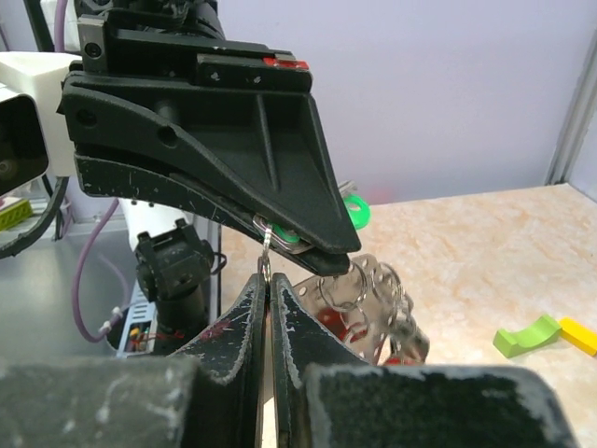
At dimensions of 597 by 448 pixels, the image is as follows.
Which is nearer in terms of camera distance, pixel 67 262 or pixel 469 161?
pixel 67 262

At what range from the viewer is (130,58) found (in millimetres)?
163

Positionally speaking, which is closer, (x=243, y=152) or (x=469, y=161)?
(x=243, y=152)

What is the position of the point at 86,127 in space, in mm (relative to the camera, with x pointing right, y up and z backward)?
(-82, 37, -151)

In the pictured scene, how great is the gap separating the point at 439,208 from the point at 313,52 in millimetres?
367

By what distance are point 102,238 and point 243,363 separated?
739 mm

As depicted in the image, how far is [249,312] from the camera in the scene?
4.04 inches

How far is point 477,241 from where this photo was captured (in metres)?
0.687

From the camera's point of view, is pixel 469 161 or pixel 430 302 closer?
pixel 430 302

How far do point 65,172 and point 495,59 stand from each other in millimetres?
772

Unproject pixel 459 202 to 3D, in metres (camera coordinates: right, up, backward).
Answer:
(0.311, 0.042, -0.796)

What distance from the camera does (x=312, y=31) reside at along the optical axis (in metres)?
0.661

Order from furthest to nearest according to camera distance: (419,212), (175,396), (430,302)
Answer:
(419,212) → (430,302) → (175,396)

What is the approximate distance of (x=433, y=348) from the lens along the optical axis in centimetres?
50.6

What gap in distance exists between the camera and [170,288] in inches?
17.86

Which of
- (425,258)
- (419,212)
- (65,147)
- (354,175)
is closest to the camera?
(65,147)

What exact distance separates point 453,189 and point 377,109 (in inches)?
10.31

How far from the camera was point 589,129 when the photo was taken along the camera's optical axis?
2.651 feet

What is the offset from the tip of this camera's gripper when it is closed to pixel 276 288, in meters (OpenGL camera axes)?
(0.004, 0.002, 0.026)

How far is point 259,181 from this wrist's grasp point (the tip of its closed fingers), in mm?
38

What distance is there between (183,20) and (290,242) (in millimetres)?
133

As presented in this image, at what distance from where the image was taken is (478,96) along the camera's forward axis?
30.38 inches

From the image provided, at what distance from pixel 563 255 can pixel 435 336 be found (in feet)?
0.955

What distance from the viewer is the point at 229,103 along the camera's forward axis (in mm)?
167

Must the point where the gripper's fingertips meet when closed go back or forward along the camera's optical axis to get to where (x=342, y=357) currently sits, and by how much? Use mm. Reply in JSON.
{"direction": "back", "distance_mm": 71}

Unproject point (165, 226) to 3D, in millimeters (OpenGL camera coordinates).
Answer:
(-155, -3, -464)

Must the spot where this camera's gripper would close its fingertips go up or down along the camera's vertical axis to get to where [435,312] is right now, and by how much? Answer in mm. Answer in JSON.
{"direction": "down", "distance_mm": 99}
